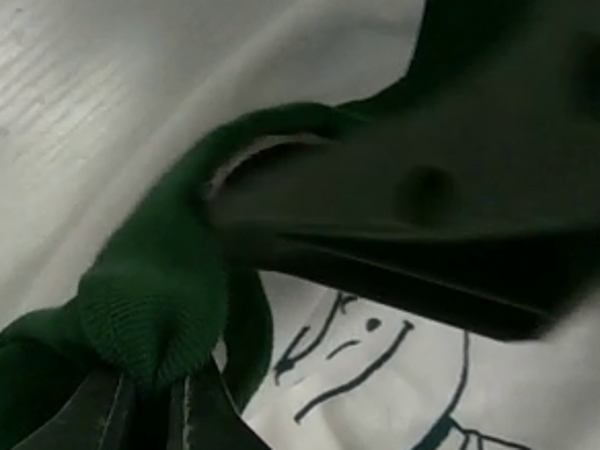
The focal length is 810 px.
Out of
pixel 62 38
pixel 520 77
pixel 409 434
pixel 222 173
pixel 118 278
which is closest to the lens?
pixel 520 77

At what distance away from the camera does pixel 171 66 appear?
219 mm

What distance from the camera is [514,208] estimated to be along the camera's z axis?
0.317ft

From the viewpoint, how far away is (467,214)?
10.3 centimetres

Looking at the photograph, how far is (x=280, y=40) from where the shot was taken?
23.0cm

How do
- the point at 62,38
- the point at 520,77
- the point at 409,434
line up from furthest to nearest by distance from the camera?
1. the point at 409,434
2. the point at 62,38
3. the point at 520,77

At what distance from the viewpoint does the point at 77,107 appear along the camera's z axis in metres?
0.21

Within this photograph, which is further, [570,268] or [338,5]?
[338,5]

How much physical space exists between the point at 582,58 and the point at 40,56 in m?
0.15

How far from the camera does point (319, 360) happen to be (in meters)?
0.23

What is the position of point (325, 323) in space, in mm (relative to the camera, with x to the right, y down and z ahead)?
(7, 27, 225)

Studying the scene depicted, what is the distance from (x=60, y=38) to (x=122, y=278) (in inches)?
4.00

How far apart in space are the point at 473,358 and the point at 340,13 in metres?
0.11

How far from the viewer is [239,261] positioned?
5.71 inches

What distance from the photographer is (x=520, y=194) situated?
3.77 inches

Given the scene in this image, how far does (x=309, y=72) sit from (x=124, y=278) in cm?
12.0

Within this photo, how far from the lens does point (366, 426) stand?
0.752 ft

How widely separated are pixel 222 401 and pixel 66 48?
0.13 meters

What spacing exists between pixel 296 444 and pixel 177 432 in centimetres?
13.1

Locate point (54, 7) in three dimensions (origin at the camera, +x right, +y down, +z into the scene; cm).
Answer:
(-6.4, -5.7, 20.6)

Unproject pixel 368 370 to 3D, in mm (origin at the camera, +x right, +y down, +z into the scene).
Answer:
(19, 41, 230)

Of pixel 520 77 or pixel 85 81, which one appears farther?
pixel 85 81

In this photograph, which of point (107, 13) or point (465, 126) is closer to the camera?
point (465, 126)
